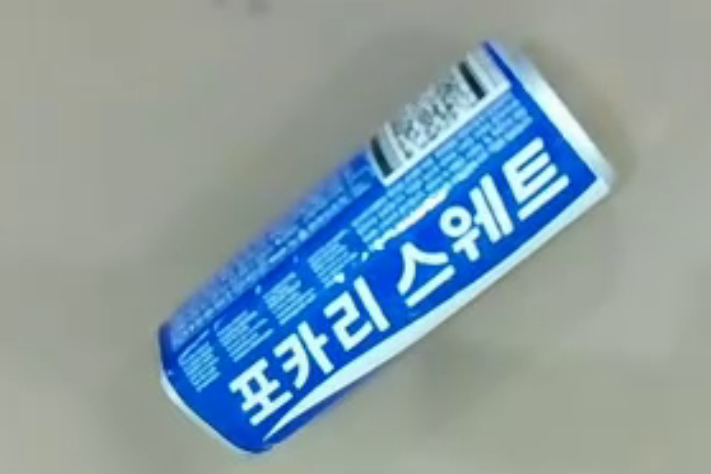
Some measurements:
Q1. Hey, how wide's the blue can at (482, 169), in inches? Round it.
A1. 2 inches

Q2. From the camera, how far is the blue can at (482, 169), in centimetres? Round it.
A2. 23 centimetres

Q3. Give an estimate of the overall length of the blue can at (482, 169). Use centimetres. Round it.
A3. 13 centimetres

